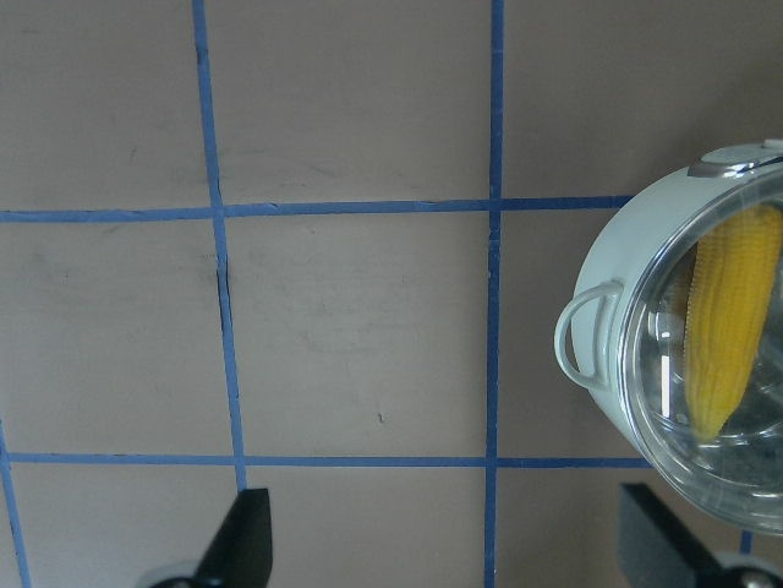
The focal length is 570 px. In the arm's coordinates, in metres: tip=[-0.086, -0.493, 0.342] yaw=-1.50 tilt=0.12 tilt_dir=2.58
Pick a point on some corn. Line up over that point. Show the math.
Corn: pixel (738, 254)
Going straight down, the gripper lands at: (437, 282)
Error right in the image ~ 0.207 m
Error up in the image ~ 0.036 m
Image right, in the arm's axes = (cos(yaw), sin(yaw)) = (cos(-1.50), sin(-1.50)) = (0.071, -0.997)
Image up, in the arm's axes = (-sin(yaw), cos(yaw)) = (0.997, 0.071)
Move = error right * image right + error up * image up = 0.207 * (0.071, -0.997) + 0.036 * (0.997, 0.071) = (0.051, -0.204) m
Target = tip + move = (-0.086, -0.493) + (0.051, -0.204) = (-0.035, -0.697) m
Length of the move = sqrt(0.051**2 + (-0.204)**2) = 0.210 m
Lined up before the move (within 0.02 m)? 0.210 >= 0.02, so no
